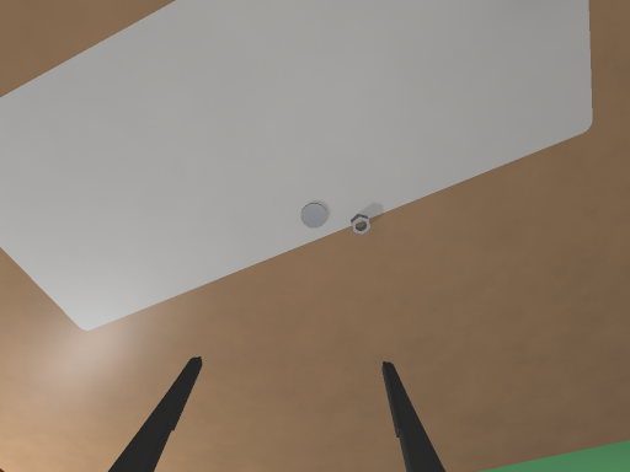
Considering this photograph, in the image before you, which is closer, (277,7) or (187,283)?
(277,7)

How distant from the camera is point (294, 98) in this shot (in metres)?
0.243

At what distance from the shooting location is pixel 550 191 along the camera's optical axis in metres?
0.283

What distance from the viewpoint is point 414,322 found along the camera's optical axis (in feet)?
1.127

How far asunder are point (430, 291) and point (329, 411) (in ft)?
0.706

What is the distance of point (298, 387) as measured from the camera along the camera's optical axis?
1.250 ft

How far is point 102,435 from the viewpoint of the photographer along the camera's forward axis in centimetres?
40.7

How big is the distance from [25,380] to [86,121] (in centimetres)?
33.1

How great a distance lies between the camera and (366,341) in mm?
353

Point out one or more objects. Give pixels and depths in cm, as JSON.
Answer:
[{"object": "coin", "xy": [314, 215], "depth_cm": 28.3}, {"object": "nut", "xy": [363, 228], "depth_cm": 28.8}]

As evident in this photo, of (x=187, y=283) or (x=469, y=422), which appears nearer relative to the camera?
(x=187, y=283)

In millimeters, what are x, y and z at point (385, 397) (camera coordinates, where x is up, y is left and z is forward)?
(-211, -92, 394)

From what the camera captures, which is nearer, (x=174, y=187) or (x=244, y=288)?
(x=174, y=187)

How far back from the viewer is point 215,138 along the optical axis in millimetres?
254

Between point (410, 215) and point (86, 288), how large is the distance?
1.094 ft

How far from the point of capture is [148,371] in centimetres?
36.1

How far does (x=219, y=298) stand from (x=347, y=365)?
17.5cm

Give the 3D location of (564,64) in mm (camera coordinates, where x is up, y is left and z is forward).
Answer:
(136, -197, 239)
